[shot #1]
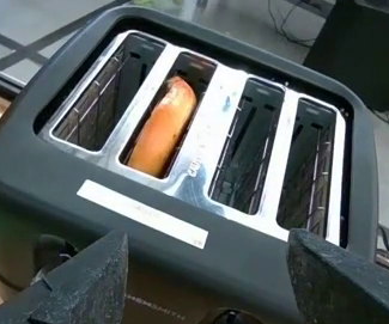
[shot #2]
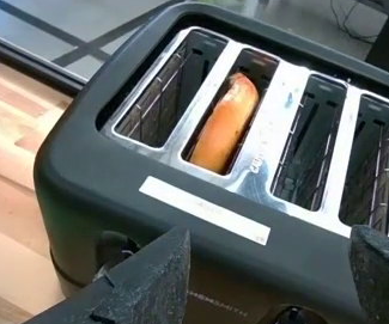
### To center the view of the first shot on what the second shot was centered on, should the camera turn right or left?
left

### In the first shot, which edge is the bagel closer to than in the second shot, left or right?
left

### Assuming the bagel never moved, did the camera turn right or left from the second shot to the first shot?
right

